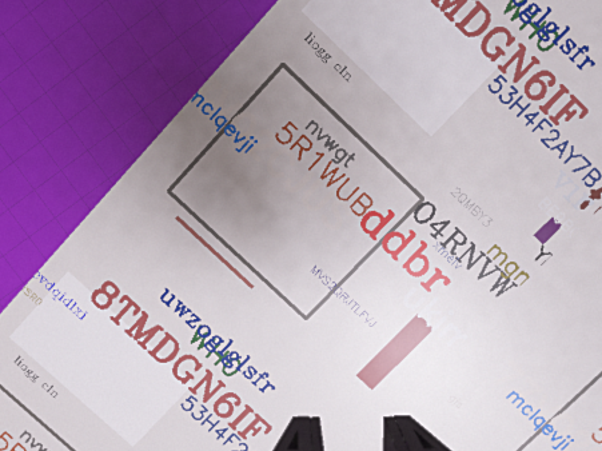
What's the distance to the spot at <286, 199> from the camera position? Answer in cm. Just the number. 19.0
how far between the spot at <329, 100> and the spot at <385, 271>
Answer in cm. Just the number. 6.7
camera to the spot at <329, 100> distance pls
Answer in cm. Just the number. 18.7
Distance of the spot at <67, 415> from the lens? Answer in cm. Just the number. 20.0
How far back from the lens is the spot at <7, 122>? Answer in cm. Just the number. 18.9
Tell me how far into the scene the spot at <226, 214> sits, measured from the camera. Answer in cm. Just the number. 19.1
